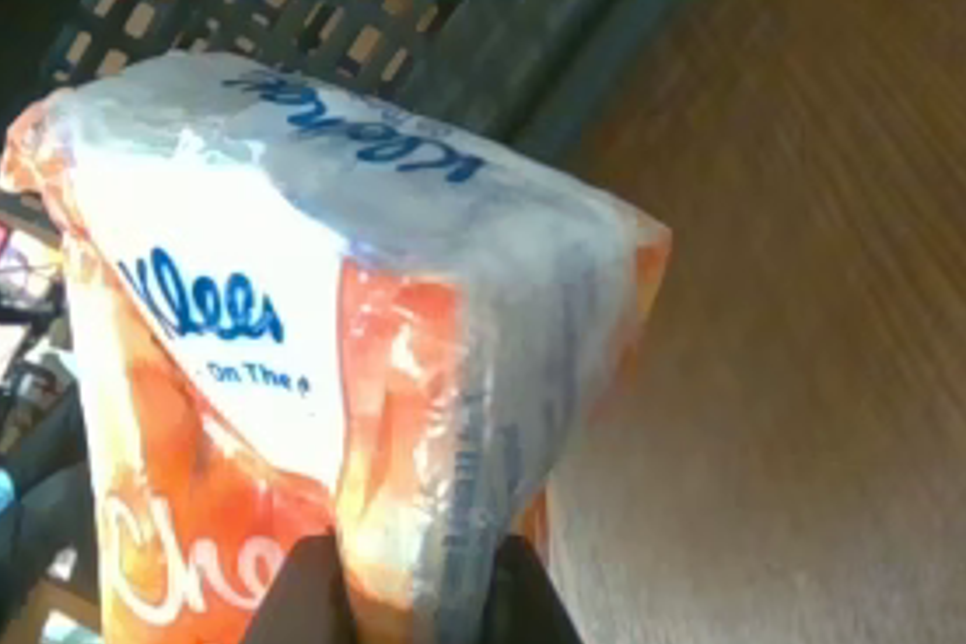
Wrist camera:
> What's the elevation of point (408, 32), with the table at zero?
About 4.1 inches.
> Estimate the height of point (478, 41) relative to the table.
About 2.9 inches.
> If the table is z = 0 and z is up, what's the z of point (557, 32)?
About 1.7 inches.
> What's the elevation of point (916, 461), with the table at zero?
About 0.0 inches.
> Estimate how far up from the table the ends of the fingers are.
About 6.8 inches.
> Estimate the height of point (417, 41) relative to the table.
About 3.9 inches.
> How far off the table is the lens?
About 8.5 inches.
